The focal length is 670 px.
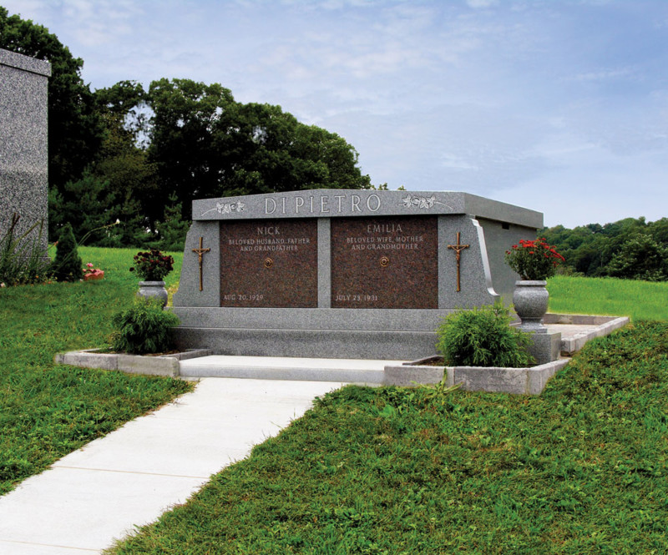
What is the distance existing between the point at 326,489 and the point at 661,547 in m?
2.13

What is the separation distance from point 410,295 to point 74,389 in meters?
4.53

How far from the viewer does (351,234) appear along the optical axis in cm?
964

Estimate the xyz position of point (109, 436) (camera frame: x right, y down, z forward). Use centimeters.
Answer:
(-206, 146, 612)

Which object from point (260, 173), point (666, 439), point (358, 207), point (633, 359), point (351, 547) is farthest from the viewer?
point (260, 173)

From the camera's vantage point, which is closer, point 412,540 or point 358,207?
point 412,540

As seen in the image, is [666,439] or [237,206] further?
[237,206]

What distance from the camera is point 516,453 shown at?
5.27 metres

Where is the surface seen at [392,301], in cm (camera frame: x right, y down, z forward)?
(82, 34, 945)

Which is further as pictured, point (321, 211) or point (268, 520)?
point (321, 211)

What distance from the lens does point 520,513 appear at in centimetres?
437

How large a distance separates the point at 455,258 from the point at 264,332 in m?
2.93

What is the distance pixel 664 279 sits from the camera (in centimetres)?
3566

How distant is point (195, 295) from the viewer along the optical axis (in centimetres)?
1038

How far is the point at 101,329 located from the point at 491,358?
6663mm

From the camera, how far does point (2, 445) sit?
574 cm

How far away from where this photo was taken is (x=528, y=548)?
391cm

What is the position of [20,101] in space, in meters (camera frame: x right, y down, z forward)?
(-7.41, -4.16, 15.76)

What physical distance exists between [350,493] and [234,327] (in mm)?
5731

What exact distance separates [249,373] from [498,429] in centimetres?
357

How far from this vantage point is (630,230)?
42562mm

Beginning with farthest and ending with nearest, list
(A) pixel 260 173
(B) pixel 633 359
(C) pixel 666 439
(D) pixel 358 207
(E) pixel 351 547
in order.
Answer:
(A) pixel 260 173 > (D) pixel 358 207 > (B) pixel 633 359 > (C) pixel 666 439 > (E) pixel 351 547

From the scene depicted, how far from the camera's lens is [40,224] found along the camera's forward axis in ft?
52.7
